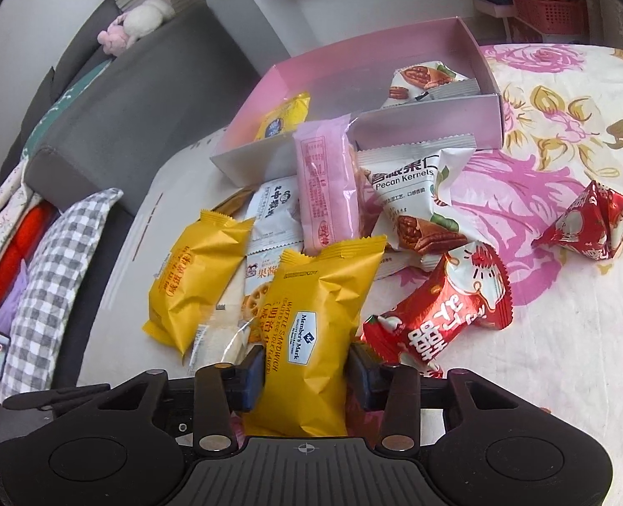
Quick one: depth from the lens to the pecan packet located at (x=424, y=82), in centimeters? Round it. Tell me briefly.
Roughly 18 cm from the viewpoint.
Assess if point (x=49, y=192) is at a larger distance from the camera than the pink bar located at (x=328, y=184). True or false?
True.
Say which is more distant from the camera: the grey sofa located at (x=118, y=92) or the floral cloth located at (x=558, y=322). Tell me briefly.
Looks like the grey sofa.
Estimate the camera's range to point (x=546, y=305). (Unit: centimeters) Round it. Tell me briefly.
Roughly 12 cm.
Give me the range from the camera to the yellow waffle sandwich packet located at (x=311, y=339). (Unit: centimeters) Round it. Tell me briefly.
It's about 12 cm away.
